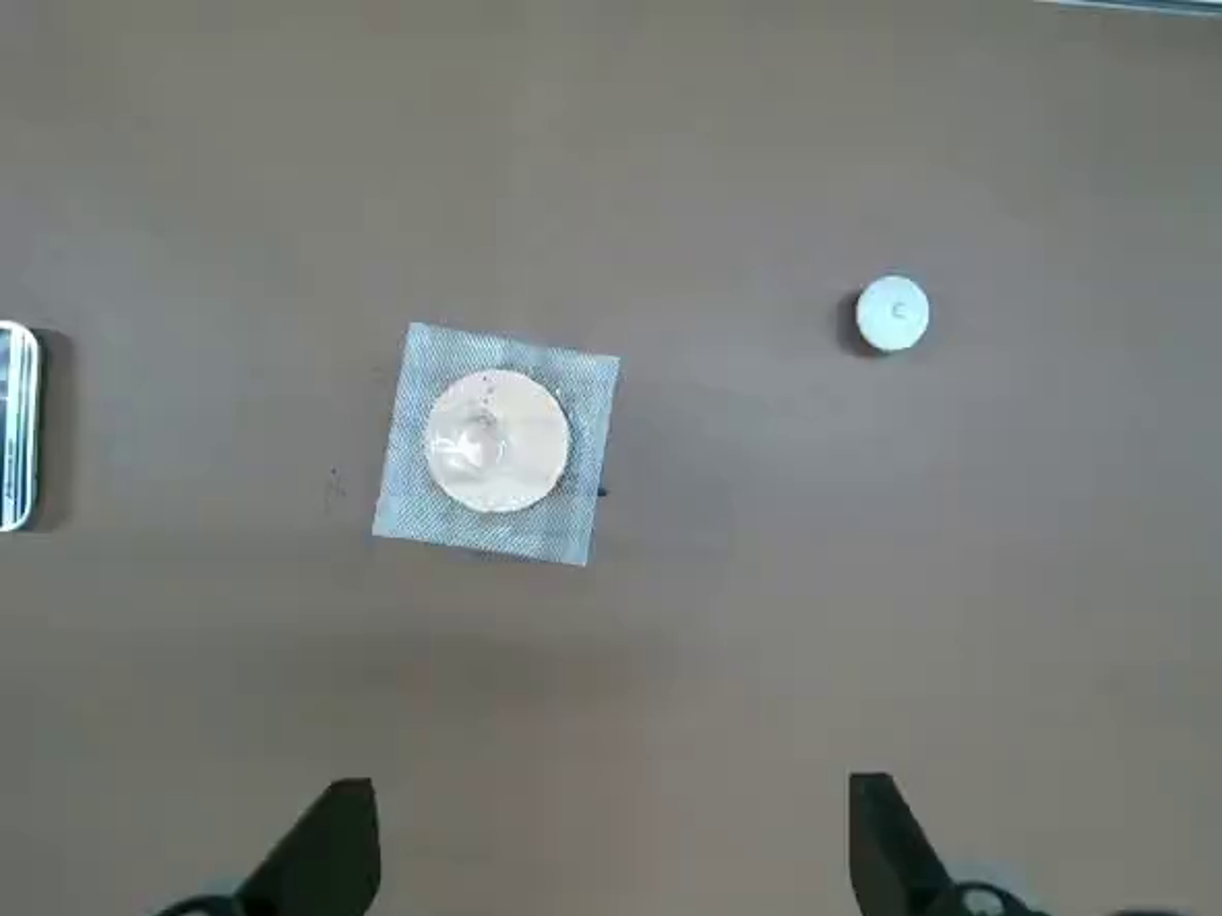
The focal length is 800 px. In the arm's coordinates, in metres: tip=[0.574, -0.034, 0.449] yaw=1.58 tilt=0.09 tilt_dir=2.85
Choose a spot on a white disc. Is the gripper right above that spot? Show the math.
White disc: at (495, 441)
Spot straight below the gripper: (640, 552)
Offset right in the picture ≈ -0.082 m
Offset up in the picture ≈ 0.079 m
Picture right, in the arm's axes = (cos(yaw), sin(yaw)) = (cos(1.58), sin(1.58)) = (-0.009, 1.000)
Picture up, in the arm's axes = (-sin(yaw), cos(yaw)) = (-1.000, -0.009)
Move = offset right × picture right + offset up × picture up = -0.082 × (-0.009, 1.000) + 0.079 × (-1.000, -0.009) = (-0.078, -0.083) m
Target = tip + move = (0.574, -0.034) + (-0.078, -0.083) = (0.496, -0.117) m
Distance to move = √((-0.078)² + (-0.083)²) = 0.114 m
Lined up (within 0.02 m)? 0.114 ≥ 0.02, so no
